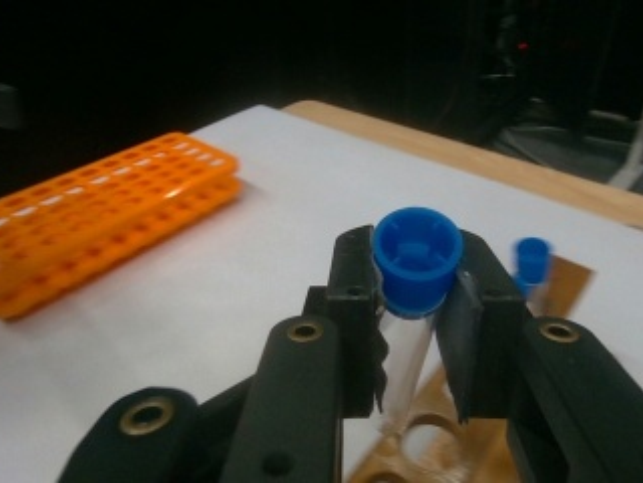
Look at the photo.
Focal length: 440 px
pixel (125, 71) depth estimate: 107.3 centimetres
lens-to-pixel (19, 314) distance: 37.7 centimetres
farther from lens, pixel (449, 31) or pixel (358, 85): pixel (358, 85)
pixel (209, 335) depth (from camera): 33.6 centimetres
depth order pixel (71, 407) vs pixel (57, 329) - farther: pixel (57, 329)
